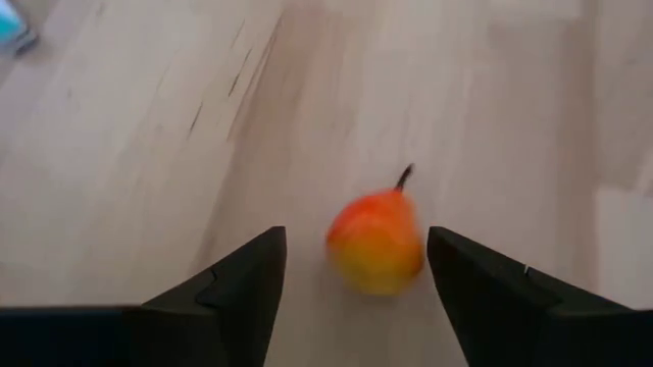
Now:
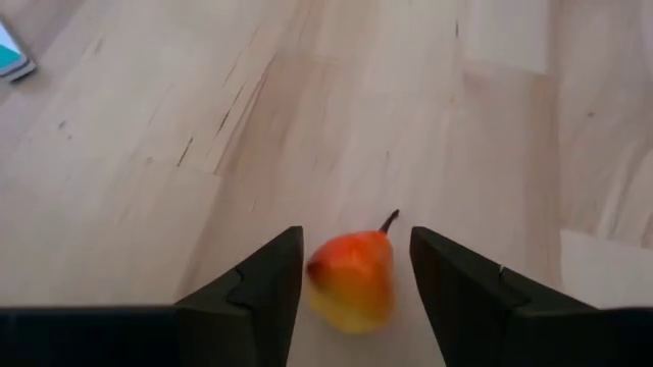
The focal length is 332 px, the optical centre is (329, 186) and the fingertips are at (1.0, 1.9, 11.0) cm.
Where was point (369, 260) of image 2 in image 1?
[387, 219]
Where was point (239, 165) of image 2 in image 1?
[251, 130]
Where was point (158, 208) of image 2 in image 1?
[171, 178]
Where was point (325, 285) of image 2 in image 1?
[343, 249]
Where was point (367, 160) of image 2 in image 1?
[384, 119]
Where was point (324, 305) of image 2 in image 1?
[342, 266]
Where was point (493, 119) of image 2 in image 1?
[520, 73]
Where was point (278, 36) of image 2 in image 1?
out of view
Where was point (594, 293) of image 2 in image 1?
[632, 254]
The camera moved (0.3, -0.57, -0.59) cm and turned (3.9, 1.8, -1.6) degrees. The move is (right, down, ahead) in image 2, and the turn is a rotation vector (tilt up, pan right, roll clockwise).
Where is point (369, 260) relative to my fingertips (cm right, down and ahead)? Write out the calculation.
In image 1: (387, 219)
Lens distortion: small
Corrected for the turn = (387, 219) rotated by (-3.9, -1.8, 1.6) degrees = (376, 243)
Disparity in y = 243 - 260 = -17 px
Pixels from centre = 243 - 186 = 57 px
Depth = (focal length × move down - pixels from centre × move ahead) / disparity = (332 × (-0.57) - 57 × (-0.59)) / (-17) = (-189.24 - (-33.63)) / (-17) = -155.61 / (-17) = 9.2 cm
Right of the camera = (x - centre x) × depth / focal length = (369 - 329) × 9.2 / 332 = 1.1 cm
Down from the camera = (y - centre y) × depth / focal length = (260 - 186) × 9.2 / 332 = 2.1 cm
From the fingertips = (right, down, depth) - fingertips = (1.1, 2.1, 9.2) - (1.0, 1.9, 11.0) = (0.1, 0.2, -1.8) cm
Between the fingers? yes
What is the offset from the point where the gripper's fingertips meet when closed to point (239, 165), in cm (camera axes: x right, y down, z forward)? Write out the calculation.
In image 1: (251, 130)
Lens distortion: small
Corrected for the turn = (251, 130) rotated by (-3.9, -1.8, 1.6) degrees = (242, 150)
Disparity in y = 150 - 165 = -15 px
Pixels from centre = 150 - 186 = -36 px
Depth = (focal length × move down - pixels from centre × move ahead) / disparity = (332 × (-0.57) - (-36) × (-0.59)) / (-15) = (-189.24 - 21.24) / (-15) = -210.48 / (-15) = 14.0 cm
Right of the camera = (x - centre x) × depth / focal length = (239 - 329) × 14.0 / 332 = -3.8 cm
Down from the camera = (y - centre y) × depth / focal length = (165 - 186) × 14.0 / 332 = -0.9 cm
From the fingertips = (right, down, depth) - fingertips = (-3.8, -0.9, 14.0) - (1.0, 1.9, 11.0) = (-4.8, -2.8, 3.0) cm
Between the fingers? no
